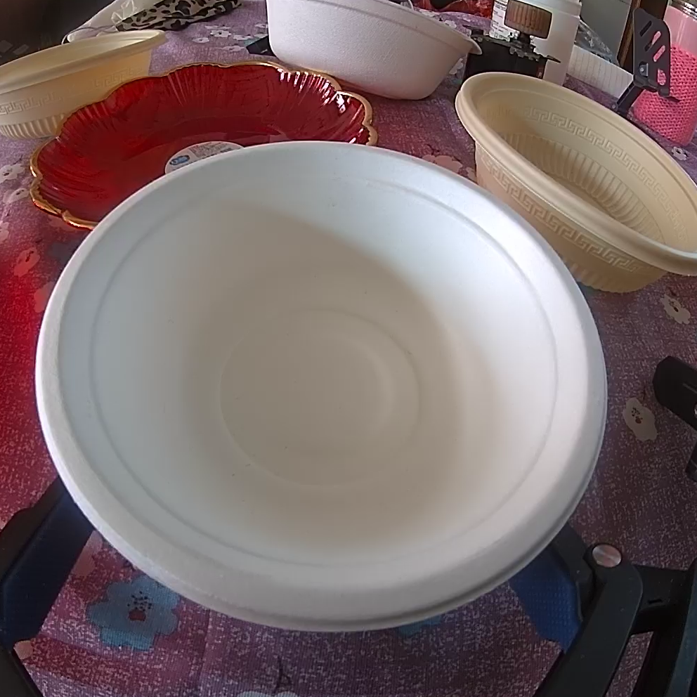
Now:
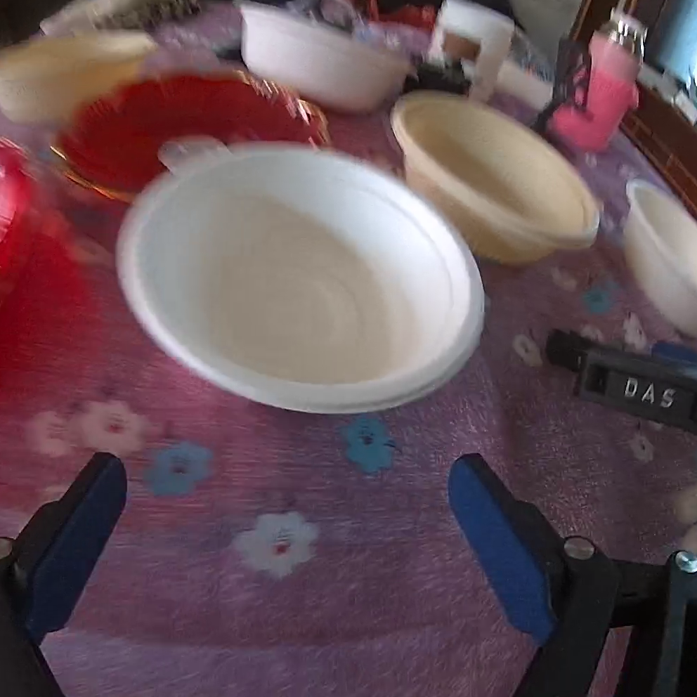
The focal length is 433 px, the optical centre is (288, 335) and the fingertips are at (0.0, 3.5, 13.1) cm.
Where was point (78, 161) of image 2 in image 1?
[56, 181]
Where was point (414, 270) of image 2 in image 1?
[498, 318]
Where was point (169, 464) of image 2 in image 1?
[125, 604]
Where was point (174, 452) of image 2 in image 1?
[132, 589]
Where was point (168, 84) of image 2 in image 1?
[176, 77]
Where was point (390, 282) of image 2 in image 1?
[463, 334]
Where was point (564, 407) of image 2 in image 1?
[680, 500]
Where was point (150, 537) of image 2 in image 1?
[101, 693]
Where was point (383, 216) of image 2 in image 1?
[454, 237]
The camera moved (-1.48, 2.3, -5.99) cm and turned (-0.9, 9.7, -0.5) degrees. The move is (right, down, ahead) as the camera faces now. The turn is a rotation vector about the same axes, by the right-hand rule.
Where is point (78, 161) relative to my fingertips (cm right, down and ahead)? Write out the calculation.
In image 1: (56, 181)
Lens distortion: large, but it mostly cancels out here
With the camera's turn undone = (56, 181) rotated by (0.9, -9.7, 0.5) degrees = (-49, 152)
Shift in x = -49 - 78 = -127 px
Pixels from centre = -49 - 288 = -337 px
Depth = (focal length * move right - pixels from centre * move ahead) / shift = (433 * (-1.48) - (-337) * (-5.99)) / (-127) = (-640.84 - 2018.63) / (-127) = -2659.47 / (-127) = 20.9 cm
Right of the camera ~ -11.9 cm
Down from the camera ~ -9.9 cm
Offset = (right, down, depth) - fingertips = (-11.9, -9.9, 20.9) - (0.0, 3.5, 13.1) = (-11.9, -13.4, 7.8) cm
If I closed now, would that point be between the fingertips? no
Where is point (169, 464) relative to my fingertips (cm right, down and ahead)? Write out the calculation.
In image 1: (125, 604)
Lens distortion: too large to triangulate
Estimated depth ~ 14.2 cm
Right of the camera ~ -4.1 cm
Down from the camera ~ 4.5 cm
Offset = (right, down, depth) - fingertips = (-4.1, 4.5, 14.2) - (0.0, 3.5, 13.1) = (-4.1, 1.0, 1.1) cm
If I closed now, would that point be between the fingertips? maybe
